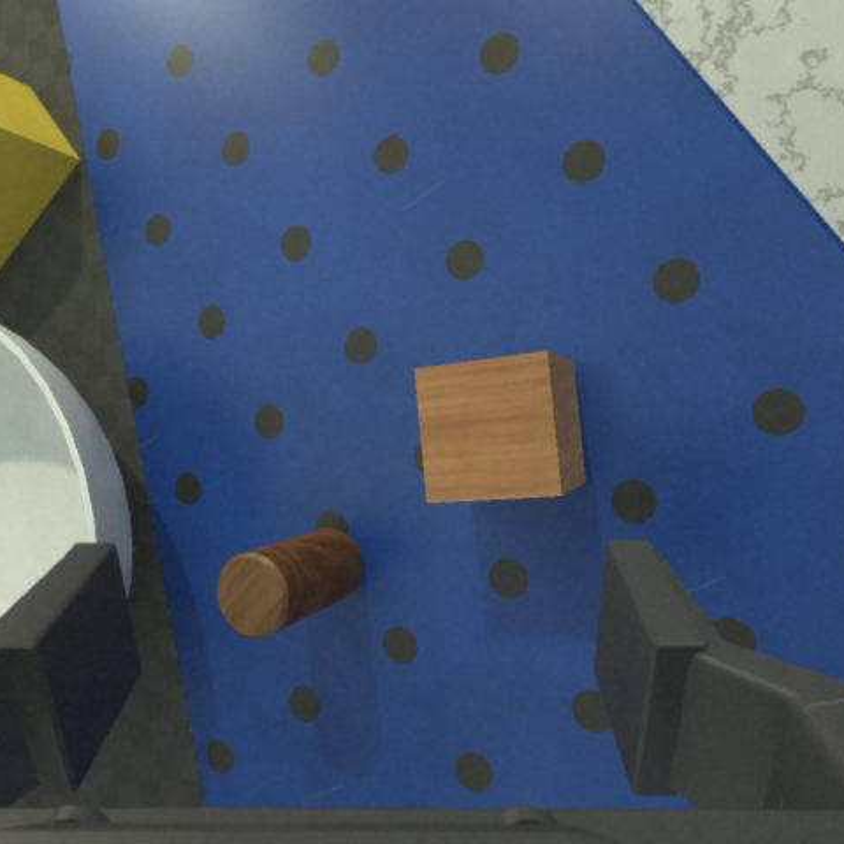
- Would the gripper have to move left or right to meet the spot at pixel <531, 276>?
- Right, judging by the image.
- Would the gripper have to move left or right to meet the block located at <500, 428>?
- Right, judging by the image.
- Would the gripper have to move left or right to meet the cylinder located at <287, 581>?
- Left, judging by the image.
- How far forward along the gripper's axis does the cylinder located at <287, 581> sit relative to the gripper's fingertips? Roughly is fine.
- About 92mm, forward only.
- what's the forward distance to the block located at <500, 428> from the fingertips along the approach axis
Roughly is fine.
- 95mm from the fingertips.
